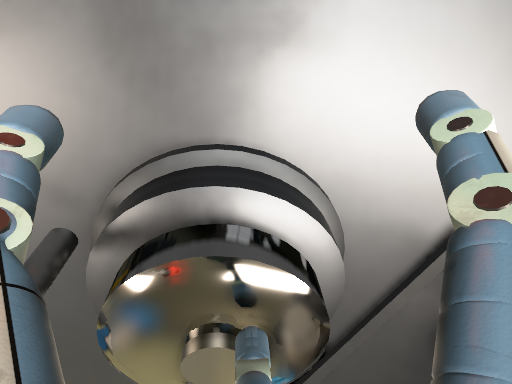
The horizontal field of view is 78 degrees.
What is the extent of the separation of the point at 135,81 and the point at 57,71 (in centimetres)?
4.8

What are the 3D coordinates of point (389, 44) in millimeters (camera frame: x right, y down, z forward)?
(86, -95, 205)

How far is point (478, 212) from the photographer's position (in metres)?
0.067

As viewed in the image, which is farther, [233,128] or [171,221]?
[233,128]

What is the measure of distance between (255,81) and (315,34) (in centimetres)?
4.7

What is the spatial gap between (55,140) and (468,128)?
127mm

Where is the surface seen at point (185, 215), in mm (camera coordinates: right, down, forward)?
(-45, 15, 204)

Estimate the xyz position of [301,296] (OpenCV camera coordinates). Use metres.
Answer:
(0.028, 0.064, 0.193)

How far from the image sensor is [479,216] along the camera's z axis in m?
0.067

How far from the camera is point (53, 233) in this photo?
0.690ft

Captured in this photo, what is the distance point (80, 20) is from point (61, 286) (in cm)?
23.3

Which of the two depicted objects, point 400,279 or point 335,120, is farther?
point 400,279

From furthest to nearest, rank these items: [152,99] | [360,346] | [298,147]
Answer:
[360,346], [298,147], [152,99]

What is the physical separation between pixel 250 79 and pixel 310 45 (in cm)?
4.4

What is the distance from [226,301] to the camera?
18.6 cm

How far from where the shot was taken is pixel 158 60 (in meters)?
0.202

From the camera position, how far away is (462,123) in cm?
9.2

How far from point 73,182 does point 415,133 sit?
0.262 meters

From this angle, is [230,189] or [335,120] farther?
[335,120]

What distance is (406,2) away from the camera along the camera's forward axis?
0.633ft

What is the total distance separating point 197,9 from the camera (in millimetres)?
189

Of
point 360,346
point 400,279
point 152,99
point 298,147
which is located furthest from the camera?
point 360,346

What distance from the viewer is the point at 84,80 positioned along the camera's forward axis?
0.206 metres
